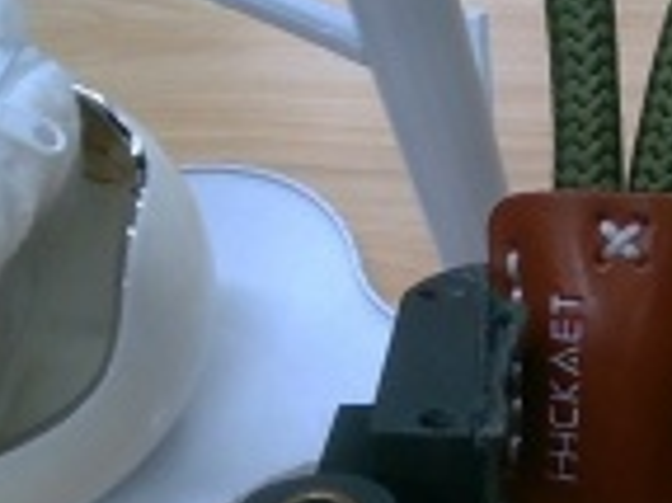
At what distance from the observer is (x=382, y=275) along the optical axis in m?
0.35

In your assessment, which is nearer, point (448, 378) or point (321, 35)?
point (448, 378)

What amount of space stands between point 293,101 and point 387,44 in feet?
0.86

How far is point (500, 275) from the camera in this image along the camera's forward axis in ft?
0.31

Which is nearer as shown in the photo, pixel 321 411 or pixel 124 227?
pixel 124 227

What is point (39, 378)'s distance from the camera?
0.25 metres

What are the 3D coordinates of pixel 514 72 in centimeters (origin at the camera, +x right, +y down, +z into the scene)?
(7.3, -7.2, 41.0)

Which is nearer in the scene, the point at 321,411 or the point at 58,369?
the point at 58,369

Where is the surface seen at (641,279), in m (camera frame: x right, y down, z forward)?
(0.027, 0.002, 0.086)

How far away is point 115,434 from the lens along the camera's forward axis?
0.27 meters

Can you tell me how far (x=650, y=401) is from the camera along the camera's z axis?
0.282 feet

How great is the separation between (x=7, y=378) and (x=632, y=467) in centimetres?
19.0

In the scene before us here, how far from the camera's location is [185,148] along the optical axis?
44.2 cm

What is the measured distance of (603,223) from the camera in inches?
3.42

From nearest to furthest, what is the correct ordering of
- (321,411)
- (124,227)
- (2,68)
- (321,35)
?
1. (321,35)
2. (2,68)
3. (124,227)
4. (321,411)

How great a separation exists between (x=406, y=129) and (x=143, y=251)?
0.09 m

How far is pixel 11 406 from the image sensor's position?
0.25 meters

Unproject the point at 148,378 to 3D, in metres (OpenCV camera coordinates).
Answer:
(-0.045, 0.032, 0.268)

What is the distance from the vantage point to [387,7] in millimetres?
175

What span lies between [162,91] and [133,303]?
0.767ft

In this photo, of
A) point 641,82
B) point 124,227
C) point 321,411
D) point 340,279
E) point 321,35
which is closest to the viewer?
point 321,35

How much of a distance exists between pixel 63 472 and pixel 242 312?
3.88 inches

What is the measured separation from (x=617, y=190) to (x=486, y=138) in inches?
4.20
